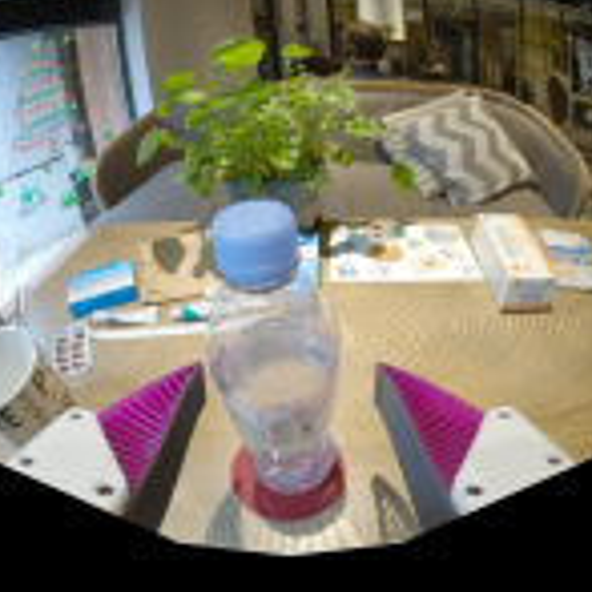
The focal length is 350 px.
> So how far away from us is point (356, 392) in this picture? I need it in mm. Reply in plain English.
317 millimeters.
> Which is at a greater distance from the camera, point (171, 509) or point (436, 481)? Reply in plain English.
Farther: point (171, 509)
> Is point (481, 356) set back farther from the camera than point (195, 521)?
Yes
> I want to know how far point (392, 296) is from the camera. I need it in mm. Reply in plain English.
I'd say 416 millimeters.
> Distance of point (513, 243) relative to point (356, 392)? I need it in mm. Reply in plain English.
Somewhere around 276 millimeters.
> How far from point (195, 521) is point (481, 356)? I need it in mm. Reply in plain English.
approx 307 millimeters
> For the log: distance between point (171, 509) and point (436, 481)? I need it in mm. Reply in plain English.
About 239 millimeters apart.
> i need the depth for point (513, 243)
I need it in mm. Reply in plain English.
386 millimeters from the camera.
